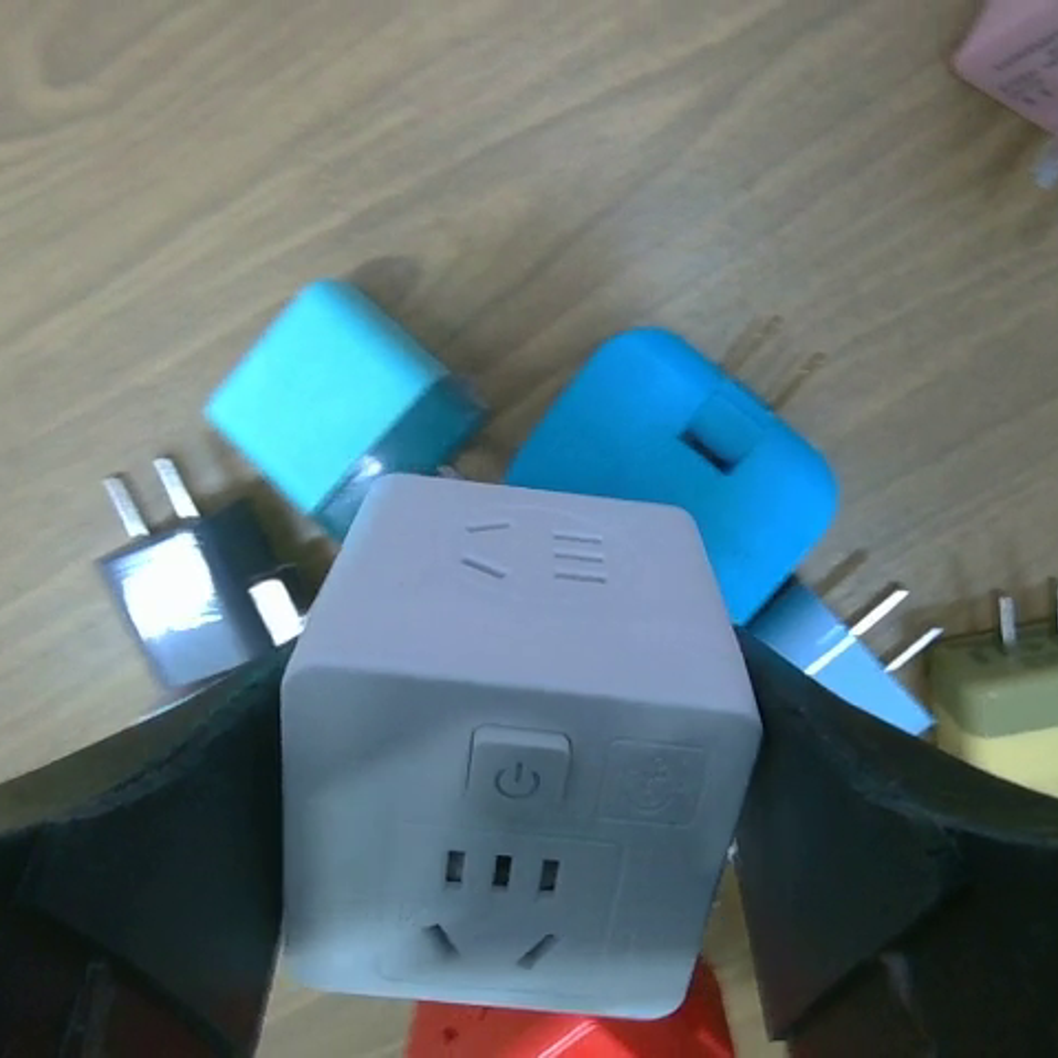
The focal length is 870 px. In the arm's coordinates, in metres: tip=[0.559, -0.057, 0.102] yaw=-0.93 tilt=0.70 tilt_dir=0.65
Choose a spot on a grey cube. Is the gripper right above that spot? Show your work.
Grey cube: at (525, 638)
Where the gripper would land: (518, 648)
Error right in the picture ≈ 0.003 m
Error up in the picture ≈ 0.014 m
Picture right, in the arm's axes = (cos(yaw), sin(yaw)) = (cos(-0.93), sin(-0.93)) = (0.598, -0.802)
Picture up, in the arm's axes = (-sin(yaw), cos(yaw)) = (0.802, 0.598)
Move = error right × picture right + error up × picture up = 0.003 × (0.598, -0.802) + 0.014 × (0.802, 0.598) = (0.013, 0.006) m
Goal = tip + move = (0.559, -0.057) + (0.013, 0.006) = (0.572, -0.051) m
Length of the move = √(0.013² + 0.006²) = 0.014 m
Lined up (within 0.02 m)? 0.014 < 0.02, so yes
